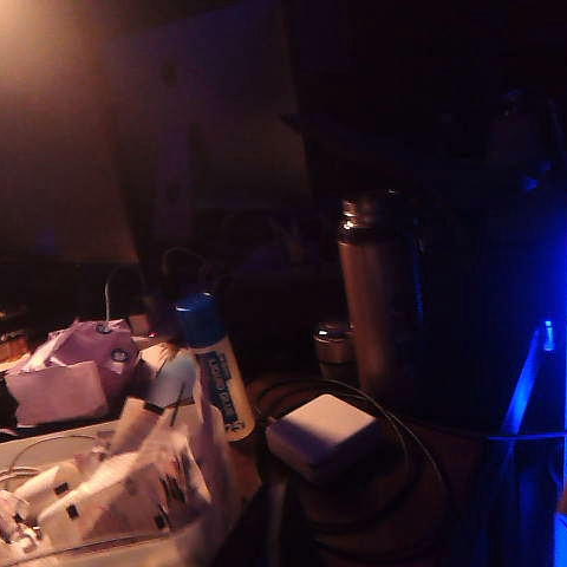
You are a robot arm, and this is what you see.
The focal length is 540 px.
For a two-finger grasp, how wide is the white adapter block, in centimetres? Reply in plain English.
Answer:
Best guess: 9.3 cm.
Distance, the white adapter block seen at column 323, row 434 to the translucent box seen at column 82, row 538, in centimetres? Reply in plain English.
Answer:
They're about 20.5 cm apart.
Which lies at a shorter distance from the camera: the translucent box or the white adapter block? Reply in plain English.
Answer:
The translucent box is closer to the camera.
